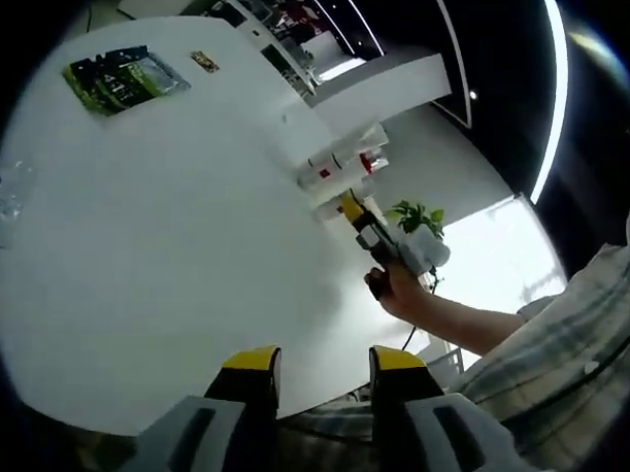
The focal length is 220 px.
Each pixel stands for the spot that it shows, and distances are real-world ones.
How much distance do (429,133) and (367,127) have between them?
3.255 metres

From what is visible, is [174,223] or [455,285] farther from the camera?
[455,285]

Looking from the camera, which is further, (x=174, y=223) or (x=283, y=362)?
(x=283, y=362)

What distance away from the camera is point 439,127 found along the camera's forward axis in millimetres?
2713

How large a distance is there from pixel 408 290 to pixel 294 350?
8.40 inches

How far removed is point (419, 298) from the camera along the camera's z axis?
0.313 meters

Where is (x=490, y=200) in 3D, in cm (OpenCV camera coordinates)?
(214.5, -47.9, 201.7)

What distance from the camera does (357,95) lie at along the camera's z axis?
2282 millimetres

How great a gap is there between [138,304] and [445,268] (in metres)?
2.575

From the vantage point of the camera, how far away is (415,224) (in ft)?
3.445

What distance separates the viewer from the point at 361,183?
36.0 centimetres

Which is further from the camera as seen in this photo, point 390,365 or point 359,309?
point 359,309

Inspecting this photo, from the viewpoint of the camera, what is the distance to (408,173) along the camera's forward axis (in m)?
2.722

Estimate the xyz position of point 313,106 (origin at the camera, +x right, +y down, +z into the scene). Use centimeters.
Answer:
(-2.5, -162.0, 238.1)

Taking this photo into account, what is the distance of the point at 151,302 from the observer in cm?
10.1

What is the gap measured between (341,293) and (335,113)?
8.956ft

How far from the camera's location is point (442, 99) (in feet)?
8.842

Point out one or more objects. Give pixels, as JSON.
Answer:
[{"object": "green packet", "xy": [122, 78]}]
